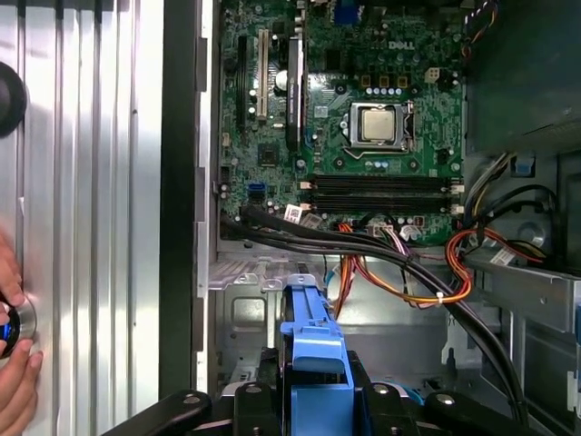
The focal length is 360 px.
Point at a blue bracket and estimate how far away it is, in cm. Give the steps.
Location: (321, 408)
Opposite edges: (292, 363), (347, 358)
Size in the image = sqrt((347 - 292)**2 + (363 - 358)**2) = 55 px
Actual size ~ 1.9 cm
Depth = focal length * actual size / size in the image = 360 * 1.9 / 55 = 12.4 cm
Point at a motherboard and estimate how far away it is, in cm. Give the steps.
Location: (341, 95)
Opposite edges: (220, 119), (461, 123)
Size in the image = sqrt((461 - 220)**2 + (123 - 119)**2) = 241 px
Actual size ~ 24.3 cm
Depth = focal length * actual size / size in the image = 360 * 24.3 / 241 = 36.3 cm
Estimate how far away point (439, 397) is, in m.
0.11
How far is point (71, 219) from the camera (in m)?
0.38
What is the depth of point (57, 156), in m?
0.38
